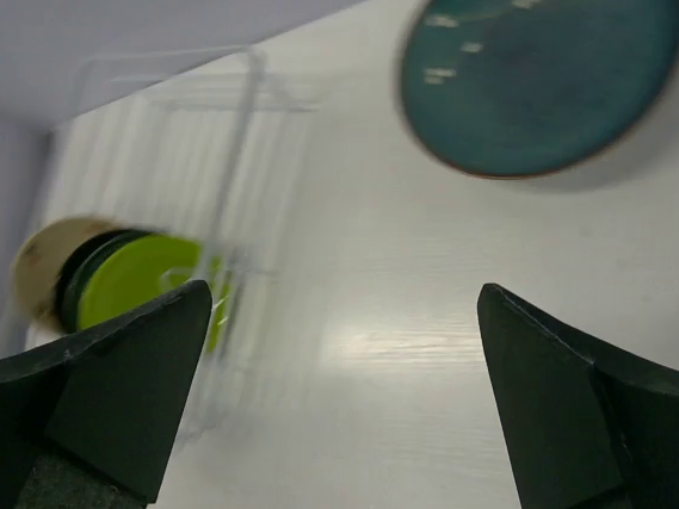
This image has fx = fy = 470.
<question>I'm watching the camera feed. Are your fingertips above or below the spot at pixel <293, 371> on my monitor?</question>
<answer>In the camera image, the fingertips are above the spot at pixel <293, 371>.</answer>
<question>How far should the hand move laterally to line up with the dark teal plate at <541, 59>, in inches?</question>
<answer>Approximately 6.0 in to the right.</answer>
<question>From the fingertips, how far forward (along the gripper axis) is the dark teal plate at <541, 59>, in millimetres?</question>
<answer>270 mm from the fingertips.</answer>
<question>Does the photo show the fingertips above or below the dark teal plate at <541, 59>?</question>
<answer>The fingertips appear below the dark teal plate at <541, 59> in the photo.</answer>
